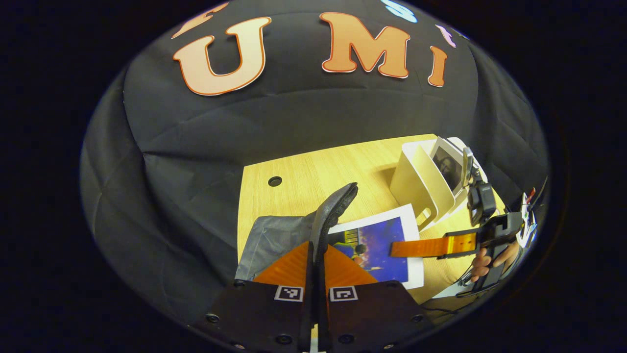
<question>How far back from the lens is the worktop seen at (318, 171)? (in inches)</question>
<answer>24.9 in</answer>
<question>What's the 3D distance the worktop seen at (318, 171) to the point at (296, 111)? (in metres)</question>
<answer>0.287 m</answer>
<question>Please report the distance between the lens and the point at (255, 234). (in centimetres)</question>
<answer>40.9 cm</answer>
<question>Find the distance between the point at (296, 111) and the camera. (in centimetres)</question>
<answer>53.2 cm</answer>
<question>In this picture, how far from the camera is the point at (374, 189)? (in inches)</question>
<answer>21.2 in</answer>
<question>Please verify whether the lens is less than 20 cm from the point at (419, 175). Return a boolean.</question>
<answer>False</answer>
